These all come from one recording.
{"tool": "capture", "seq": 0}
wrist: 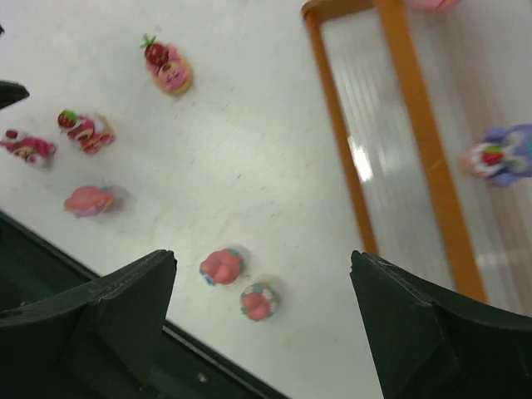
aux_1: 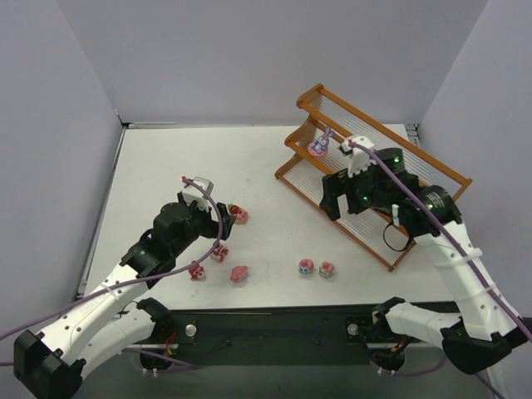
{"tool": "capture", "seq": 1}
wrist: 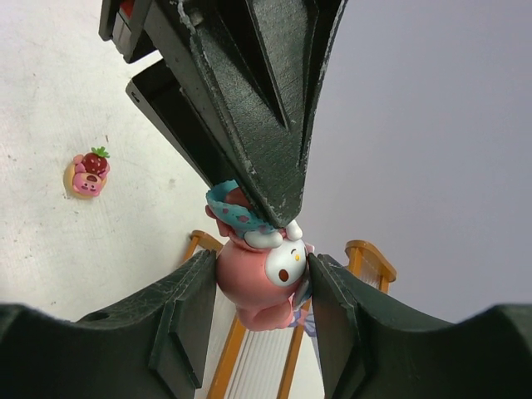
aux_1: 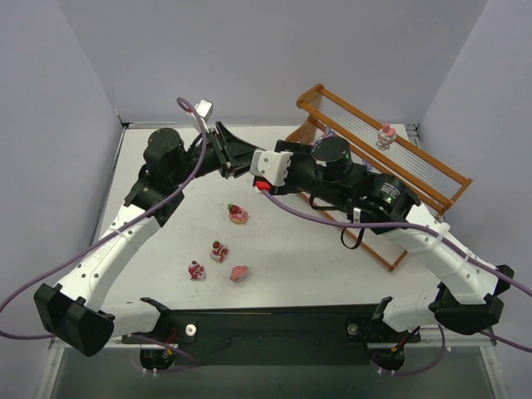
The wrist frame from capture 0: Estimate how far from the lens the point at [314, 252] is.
42.3 centimetres.
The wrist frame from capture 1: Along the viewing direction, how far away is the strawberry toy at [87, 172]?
44.9 centimetres.
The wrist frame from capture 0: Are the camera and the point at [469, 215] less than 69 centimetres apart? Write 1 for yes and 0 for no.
1
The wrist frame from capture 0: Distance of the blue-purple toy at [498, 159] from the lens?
23.4 centimetres.
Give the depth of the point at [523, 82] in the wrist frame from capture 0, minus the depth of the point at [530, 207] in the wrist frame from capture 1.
-8.5 centimetres.
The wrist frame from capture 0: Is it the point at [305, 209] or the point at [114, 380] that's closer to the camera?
The point at [114, 380].
